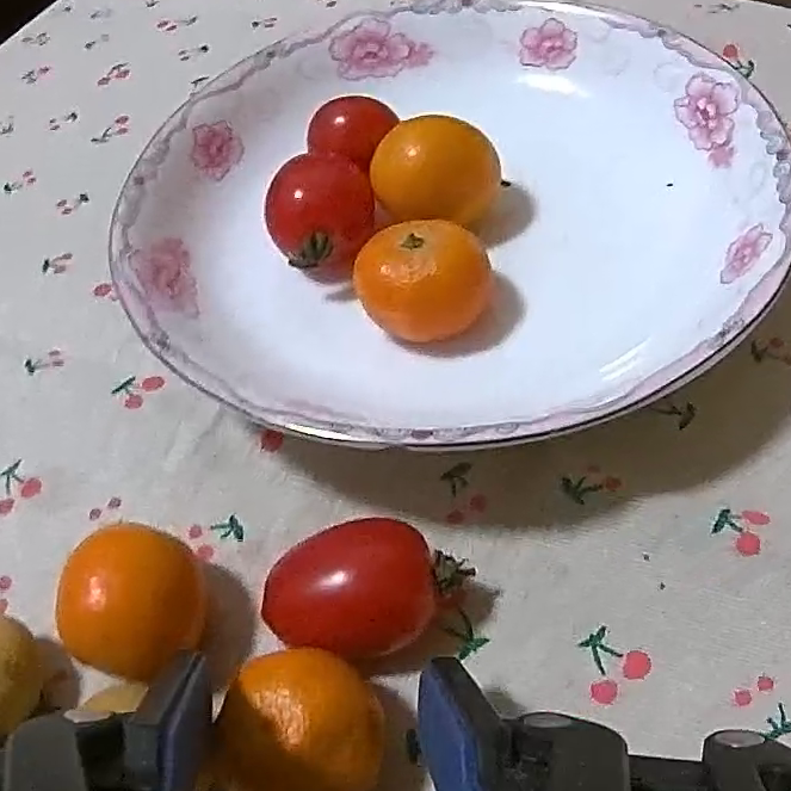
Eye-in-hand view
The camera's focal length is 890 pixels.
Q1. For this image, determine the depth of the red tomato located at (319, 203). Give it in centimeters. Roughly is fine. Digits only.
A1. 23

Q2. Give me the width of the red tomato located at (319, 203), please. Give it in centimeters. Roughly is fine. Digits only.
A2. 3

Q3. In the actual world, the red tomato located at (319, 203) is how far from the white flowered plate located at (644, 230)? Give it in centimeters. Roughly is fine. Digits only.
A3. 9

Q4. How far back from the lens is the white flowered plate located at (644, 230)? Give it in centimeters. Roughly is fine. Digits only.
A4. 23

